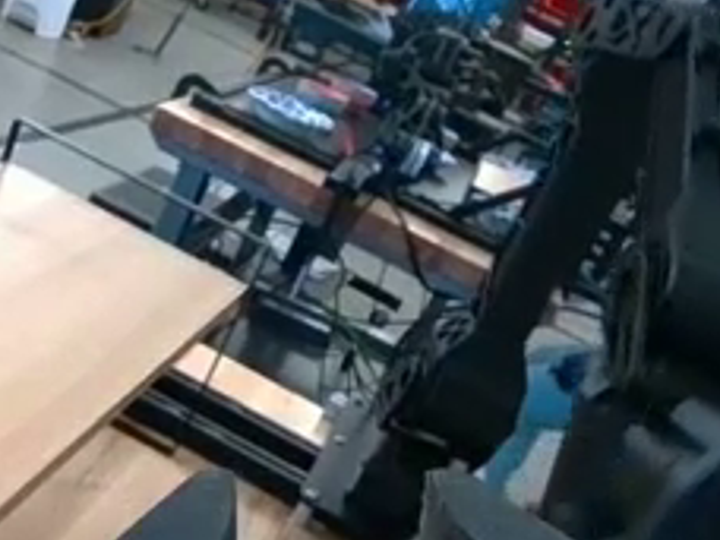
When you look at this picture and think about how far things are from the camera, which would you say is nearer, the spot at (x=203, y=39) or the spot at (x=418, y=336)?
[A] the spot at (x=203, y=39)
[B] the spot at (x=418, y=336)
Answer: [B]
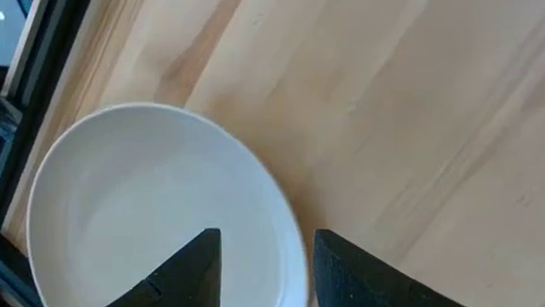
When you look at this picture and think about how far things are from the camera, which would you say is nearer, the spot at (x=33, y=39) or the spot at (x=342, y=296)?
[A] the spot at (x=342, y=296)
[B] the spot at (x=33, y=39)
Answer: [A]
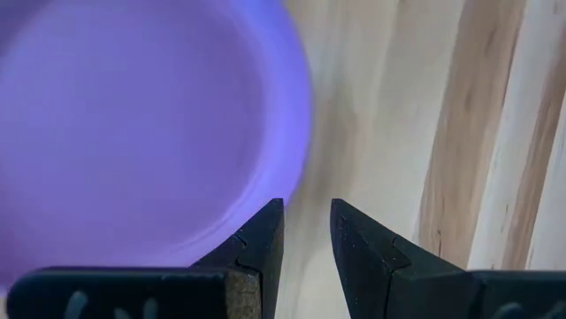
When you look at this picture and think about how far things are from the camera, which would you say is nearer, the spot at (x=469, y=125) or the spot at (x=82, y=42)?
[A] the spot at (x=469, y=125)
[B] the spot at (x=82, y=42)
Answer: [B]
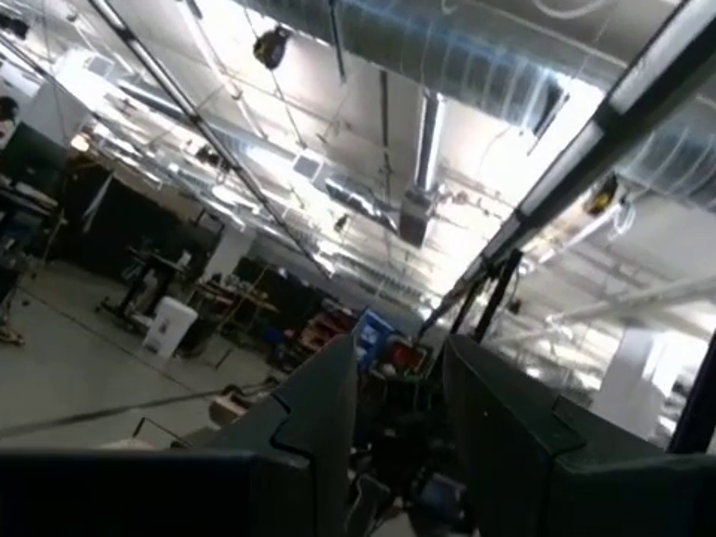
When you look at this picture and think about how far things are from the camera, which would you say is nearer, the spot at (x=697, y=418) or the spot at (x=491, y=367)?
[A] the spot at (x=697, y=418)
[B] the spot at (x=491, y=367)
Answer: [B]
